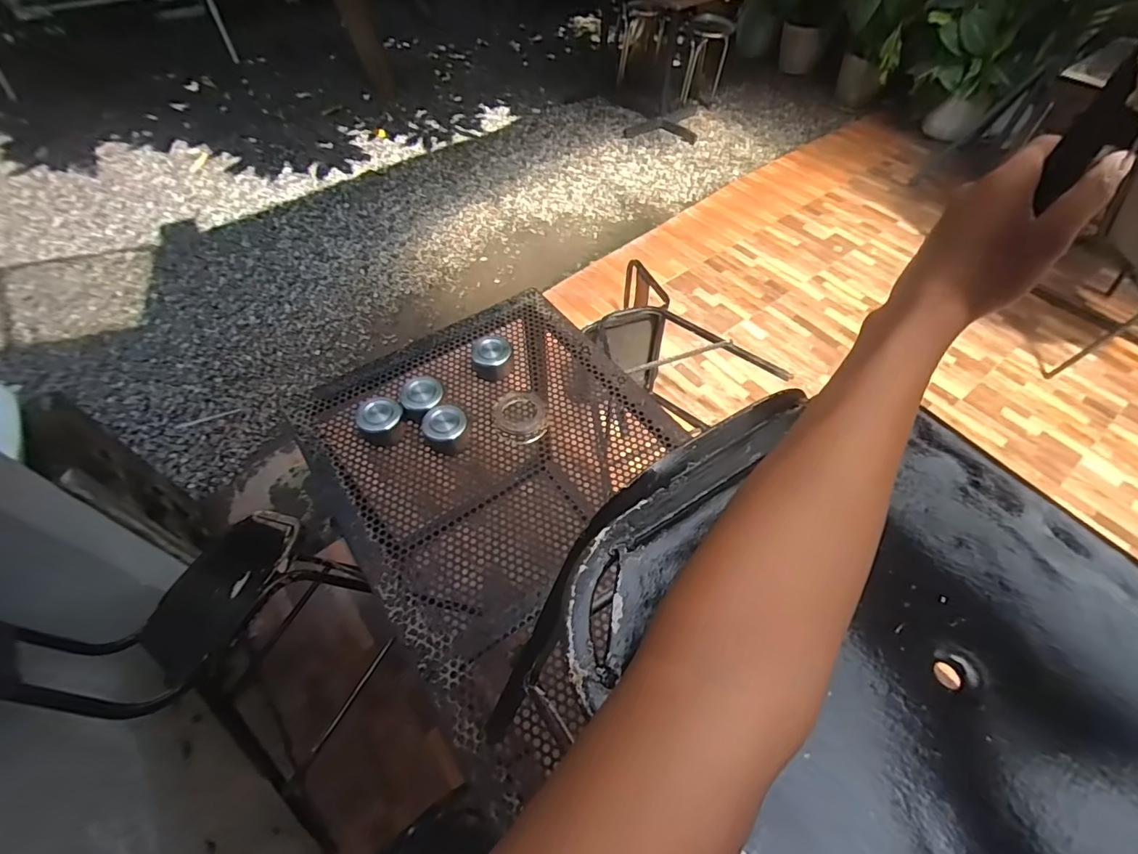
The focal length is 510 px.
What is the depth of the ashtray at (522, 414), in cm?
95.4
